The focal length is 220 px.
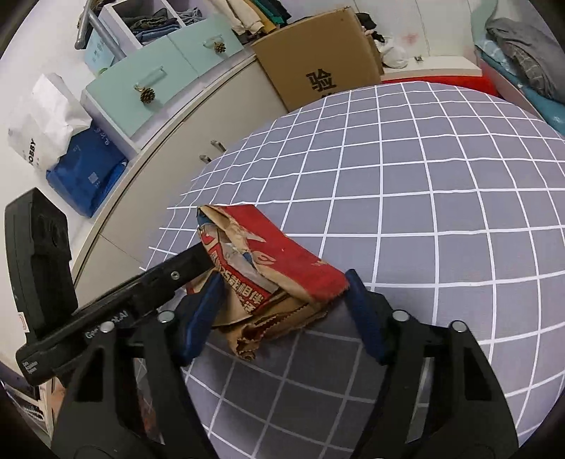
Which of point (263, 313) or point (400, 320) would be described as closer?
point (400, 320)

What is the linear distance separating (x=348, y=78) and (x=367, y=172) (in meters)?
0.793

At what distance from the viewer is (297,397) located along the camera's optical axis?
9.2 centimetres

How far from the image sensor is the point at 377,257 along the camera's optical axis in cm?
12.4

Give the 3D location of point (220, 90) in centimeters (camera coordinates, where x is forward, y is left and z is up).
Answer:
(64.1, 22.0, 43.9)

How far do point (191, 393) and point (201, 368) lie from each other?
1.02 inches

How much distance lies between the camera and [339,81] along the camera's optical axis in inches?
29.56

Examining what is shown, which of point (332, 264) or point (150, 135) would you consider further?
point (150, 135)

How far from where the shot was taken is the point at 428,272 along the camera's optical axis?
10.1 centimetres

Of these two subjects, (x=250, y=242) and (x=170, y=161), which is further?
(x=170, y=161)

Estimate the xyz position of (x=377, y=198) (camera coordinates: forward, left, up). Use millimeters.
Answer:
(149, -68, 14)

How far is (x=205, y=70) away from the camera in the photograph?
0.667 m

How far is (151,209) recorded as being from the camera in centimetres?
47.7

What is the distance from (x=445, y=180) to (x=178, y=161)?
0.595 metres

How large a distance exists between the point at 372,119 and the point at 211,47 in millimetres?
849

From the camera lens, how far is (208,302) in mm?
86

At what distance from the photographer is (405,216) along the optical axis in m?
0.129
